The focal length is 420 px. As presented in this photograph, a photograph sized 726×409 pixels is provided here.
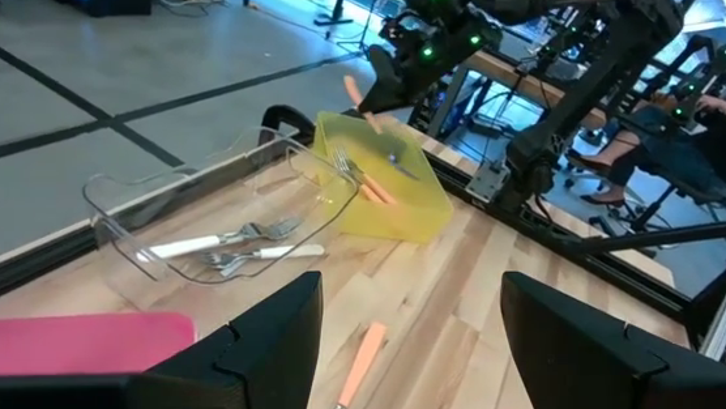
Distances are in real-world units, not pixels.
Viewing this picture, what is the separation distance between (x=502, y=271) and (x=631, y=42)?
388 mm

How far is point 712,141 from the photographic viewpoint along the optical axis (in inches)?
82.22

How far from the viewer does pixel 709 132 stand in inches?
82.02

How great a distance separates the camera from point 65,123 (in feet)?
6.386

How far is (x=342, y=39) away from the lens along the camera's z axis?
430.3 cm

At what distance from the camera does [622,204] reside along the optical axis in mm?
2836

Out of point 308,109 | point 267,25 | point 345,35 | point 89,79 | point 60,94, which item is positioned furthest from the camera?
point 345,35

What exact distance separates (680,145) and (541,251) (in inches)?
75.41

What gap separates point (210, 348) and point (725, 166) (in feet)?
9.129

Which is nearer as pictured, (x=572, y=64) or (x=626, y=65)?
(x=626, y=65)

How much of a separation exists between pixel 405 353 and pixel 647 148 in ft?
7.399

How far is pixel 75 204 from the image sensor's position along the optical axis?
1586 millimetres

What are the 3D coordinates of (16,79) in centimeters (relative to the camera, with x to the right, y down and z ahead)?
(-166.9, -60.3, 208.0)

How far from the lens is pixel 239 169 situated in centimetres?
63.2

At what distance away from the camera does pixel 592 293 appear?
69.1 cm

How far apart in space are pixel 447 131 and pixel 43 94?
2214 mm

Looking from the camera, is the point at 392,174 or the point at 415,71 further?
the point at 392,174

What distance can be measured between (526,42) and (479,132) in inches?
32.15

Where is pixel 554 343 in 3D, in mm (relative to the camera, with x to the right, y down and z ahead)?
(37, 26, 79)

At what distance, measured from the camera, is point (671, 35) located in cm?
59.9

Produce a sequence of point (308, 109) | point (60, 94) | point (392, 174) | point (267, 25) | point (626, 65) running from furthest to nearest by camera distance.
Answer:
point (267, 25) → point (308, 109) → point (60, 94) → point (392, 174) → point (626, 65)

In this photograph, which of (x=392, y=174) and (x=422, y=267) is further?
(x=392, y=174)

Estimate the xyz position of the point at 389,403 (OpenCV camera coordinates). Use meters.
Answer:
(0.027, 0.200, 0.418)
